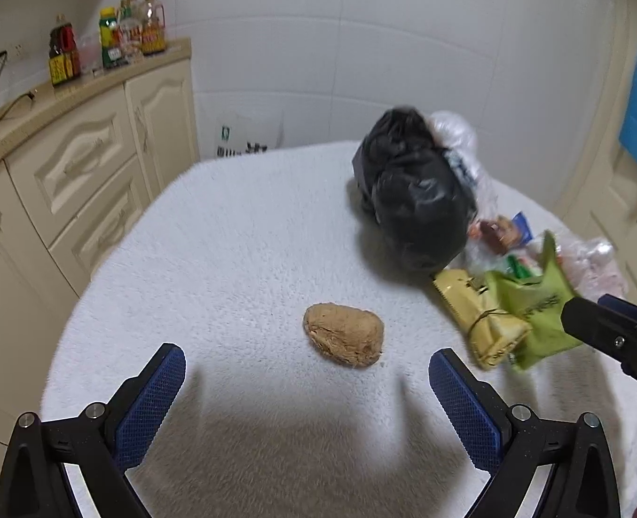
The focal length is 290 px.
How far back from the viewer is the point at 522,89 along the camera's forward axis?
0.671 metres

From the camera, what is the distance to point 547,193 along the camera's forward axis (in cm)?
82.6

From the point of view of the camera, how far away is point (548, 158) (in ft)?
2.480

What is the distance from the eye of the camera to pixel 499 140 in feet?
2.678

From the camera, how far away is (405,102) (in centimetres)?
85.5

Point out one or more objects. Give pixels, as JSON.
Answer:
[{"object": "white tiled wall", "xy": [351, 54]}, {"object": "white table", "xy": [234, 237]}, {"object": "black bag", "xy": [412, 200]}]
